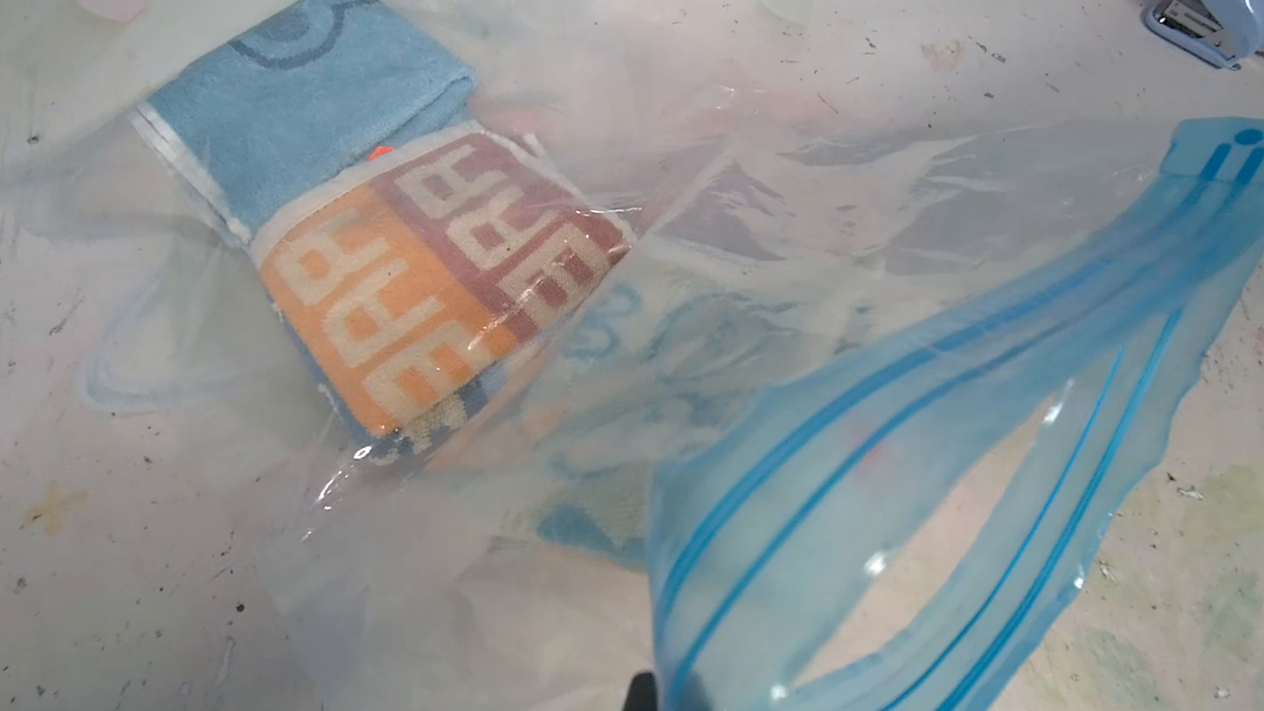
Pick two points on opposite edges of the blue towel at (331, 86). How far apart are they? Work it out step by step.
True size ≈ 14.4 cm
Endpoints: (182, 175), (422, 33)
Size in pixels = sqrt((422 - 182)^2 + (175 - 33)^2) = 279 px
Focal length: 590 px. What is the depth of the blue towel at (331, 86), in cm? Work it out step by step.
Distance from the camera = focal length * true size / size in pixels = 590 * 14.4 / 279 = 30.5 cm
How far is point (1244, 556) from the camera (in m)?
0.264
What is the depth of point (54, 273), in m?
0.288
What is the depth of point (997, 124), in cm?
34.8
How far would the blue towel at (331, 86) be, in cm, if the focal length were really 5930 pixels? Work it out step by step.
Distance from the camera = focal length * true size / size in pixels = 5930 * 14.4 / 279 = 306.1 cm
